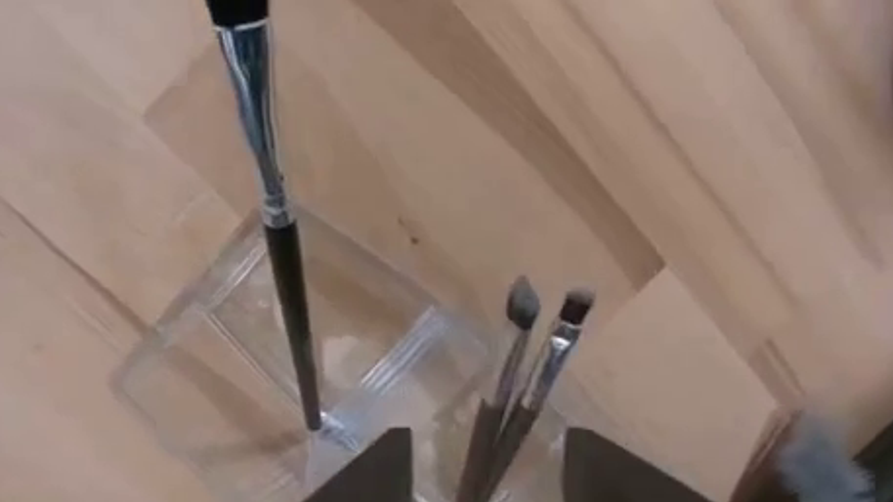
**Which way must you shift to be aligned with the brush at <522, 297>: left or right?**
Right

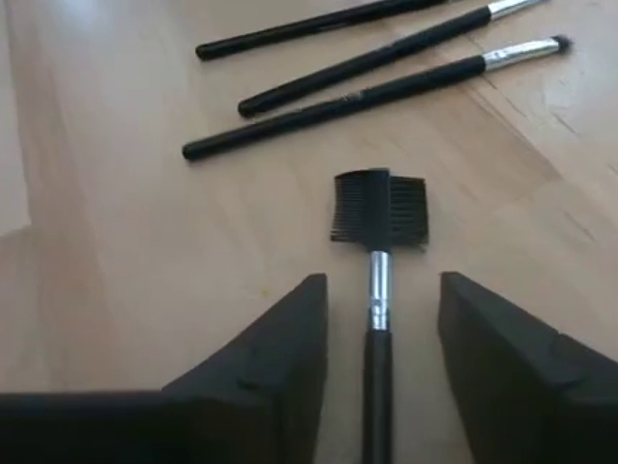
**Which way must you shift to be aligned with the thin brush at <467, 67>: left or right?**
Right

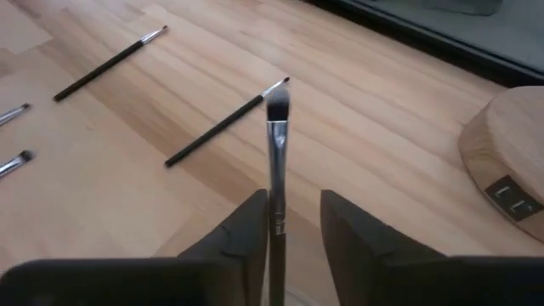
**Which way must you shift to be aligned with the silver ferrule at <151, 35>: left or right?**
Left

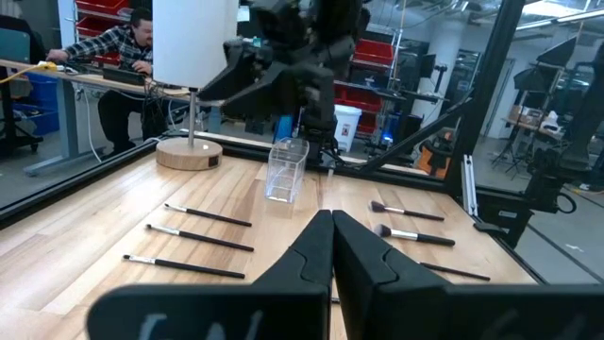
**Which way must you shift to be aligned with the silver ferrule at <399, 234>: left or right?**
Right

